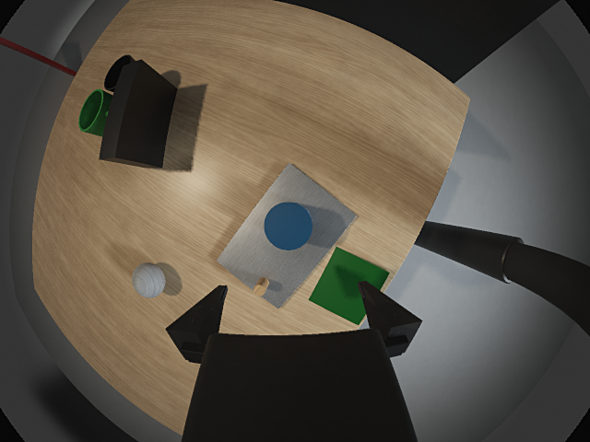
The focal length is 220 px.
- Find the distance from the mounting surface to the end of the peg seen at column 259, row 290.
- 2.9 centimetres
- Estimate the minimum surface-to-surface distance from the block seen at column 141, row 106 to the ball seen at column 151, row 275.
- 14.9 centimetres
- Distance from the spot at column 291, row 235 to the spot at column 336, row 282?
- 11.8 centimetres
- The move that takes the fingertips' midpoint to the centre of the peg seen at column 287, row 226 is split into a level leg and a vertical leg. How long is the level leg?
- 3.6 centimetres
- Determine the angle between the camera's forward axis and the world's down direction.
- 6°
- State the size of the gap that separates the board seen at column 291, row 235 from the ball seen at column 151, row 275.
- 9.7 centimetres
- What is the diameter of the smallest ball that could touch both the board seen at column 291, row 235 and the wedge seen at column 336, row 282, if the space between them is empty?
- 0.6 centimetres
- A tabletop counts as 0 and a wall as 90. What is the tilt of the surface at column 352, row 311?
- 14°
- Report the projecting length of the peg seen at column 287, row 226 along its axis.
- 6.7 centimetres
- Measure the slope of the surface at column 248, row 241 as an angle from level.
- 0°
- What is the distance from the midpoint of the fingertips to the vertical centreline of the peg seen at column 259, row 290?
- 7.0 centimetres
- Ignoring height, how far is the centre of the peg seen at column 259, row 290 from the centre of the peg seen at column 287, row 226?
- 9.4 centimetres
